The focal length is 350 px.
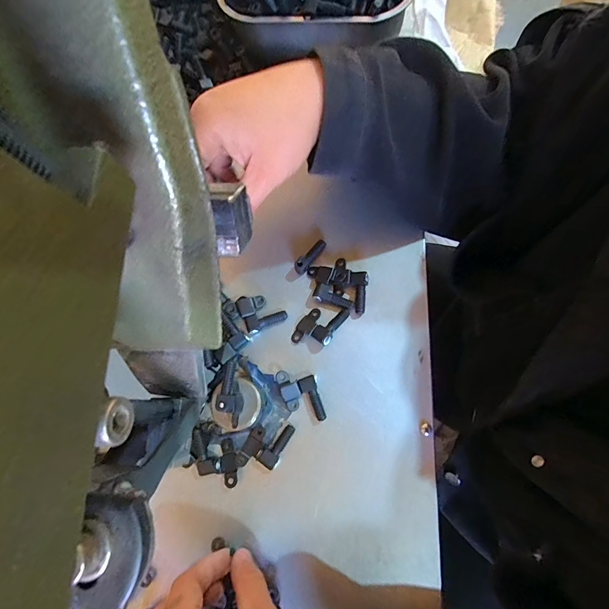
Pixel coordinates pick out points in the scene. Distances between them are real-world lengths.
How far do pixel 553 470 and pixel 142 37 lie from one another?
30.7 cm

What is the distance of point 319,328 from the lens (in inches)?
11.38

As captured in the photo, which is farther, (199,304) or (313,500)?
(313,500)

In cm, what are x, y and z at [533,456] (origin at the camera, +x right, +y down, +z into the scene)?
(16.4, 10.8, 25.0)

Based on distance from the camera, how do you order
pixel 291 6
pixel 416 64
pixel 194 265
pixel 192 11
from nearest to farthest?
pixel 194 265 < pixel 416 64 < pixel 291 6 < pixel 192 11

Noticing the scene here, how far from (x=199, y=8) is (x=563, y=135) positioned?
0.368 meters

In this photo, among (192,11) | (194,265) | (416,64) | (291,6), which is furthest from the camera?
(192,11)

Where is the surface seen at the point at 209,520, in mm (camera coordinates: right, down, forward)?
(-74, 168, 273)

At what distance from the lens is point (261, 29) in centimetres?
32.0

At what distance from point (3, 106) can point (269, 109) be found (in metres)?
0.159

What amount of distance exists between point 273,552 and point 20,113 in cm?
29.8

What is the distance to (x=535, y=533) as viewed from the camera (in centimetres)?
25.4

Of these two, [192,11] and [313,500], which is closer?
[313,500]

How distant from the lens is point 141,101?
8.0 cm

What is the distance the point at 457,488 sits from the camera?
1.326ft

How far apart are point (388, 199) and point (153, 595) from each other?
1.153 feet

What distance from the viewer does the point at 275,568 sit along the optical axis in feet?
0.859

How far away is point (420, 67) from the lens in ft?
0.852

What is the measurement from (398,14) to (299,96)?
16.8 centimetres

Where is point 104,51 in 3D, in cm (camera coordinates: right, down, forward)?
(-4.2, -5.4, 7.4)

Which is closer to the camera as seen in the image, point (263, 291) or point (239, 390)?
point (239, 390)

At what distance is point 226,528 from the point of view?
270mm

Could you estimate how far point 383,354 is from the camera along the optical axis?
0.291 m
